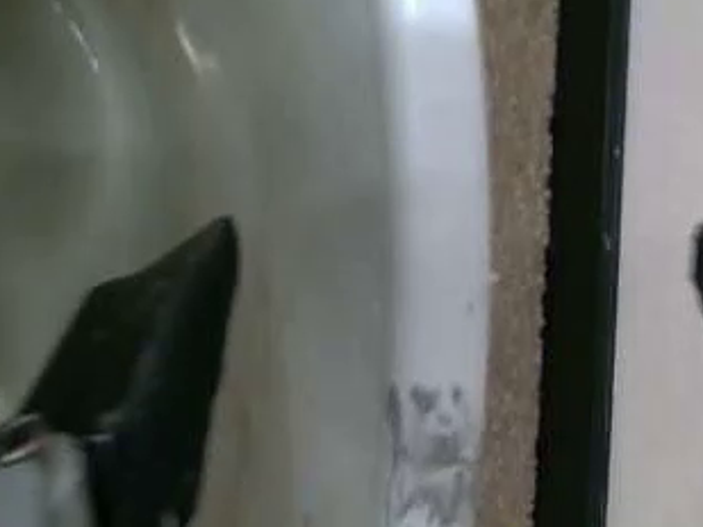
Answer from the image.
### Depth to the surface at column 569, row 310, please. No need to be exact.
approx. 0.36 meters

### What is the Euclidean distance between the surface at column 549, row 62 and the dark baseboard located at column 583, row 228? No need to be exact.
approx. 0.07 meters

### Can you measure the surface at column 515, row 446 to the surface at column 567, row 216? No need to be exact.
approx. 0.10 meters

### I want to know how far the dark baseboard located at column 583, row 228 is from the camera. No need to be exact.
approx. 0.35 meters

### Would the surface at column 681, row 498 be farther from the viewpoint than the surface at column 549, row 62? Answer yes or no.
no

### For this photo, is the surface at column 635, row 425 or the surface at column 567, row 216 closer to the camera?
the surface at column 635, row 425

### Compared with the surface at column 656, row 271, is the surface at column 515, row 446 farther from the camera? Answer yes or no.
yes

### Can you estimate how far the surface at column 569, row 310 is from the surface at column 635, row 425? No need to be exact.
approx. 0.06 meters

